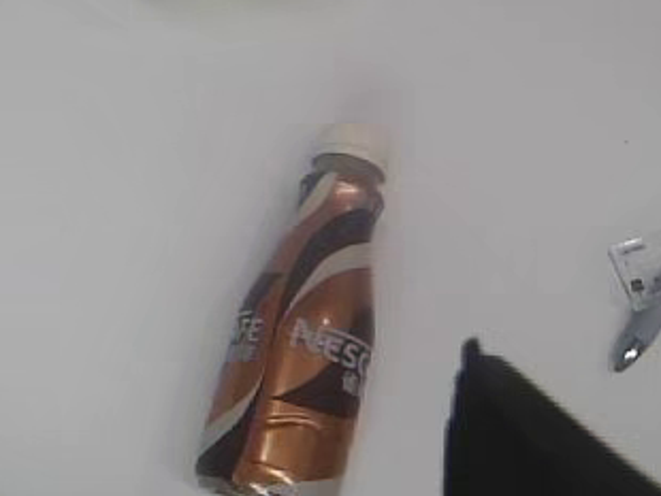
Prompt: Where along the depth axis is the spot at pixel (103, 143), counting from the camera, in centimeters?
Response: 47.3cm

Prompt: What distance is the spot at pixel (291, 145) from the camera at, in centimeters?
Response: 48.7cm

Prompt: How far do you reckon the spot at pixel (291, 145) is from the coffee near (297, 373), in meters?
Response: 0.124m

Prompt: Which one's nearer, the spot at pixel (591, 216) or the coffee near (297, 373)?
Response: the coffee near (297, 373)

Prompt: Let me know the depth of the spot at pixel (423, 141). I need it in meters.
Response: 0.499m

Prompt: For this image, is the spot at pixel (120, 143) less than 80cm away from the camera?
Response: yes

